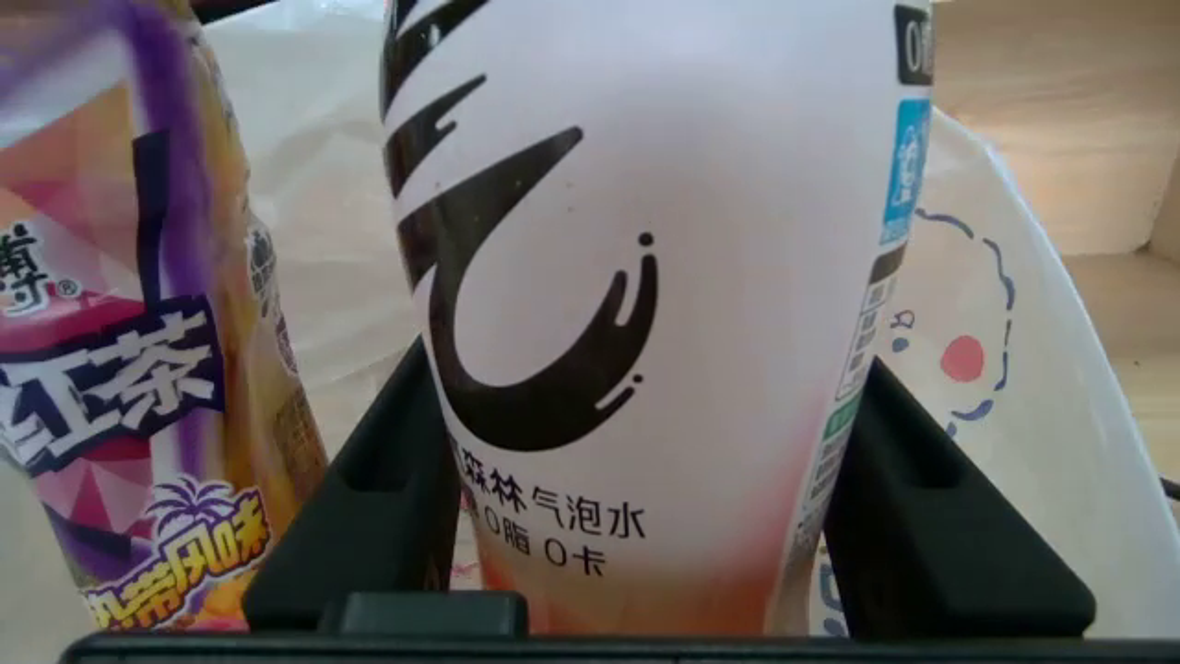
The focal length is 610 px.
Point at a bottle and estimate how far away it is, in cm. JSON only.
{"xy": [657, 150], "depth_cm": 5.3}
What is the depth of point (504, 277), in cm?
6.3
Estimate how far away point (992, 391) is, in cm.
12.1
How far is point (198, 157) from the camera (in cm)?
10.2
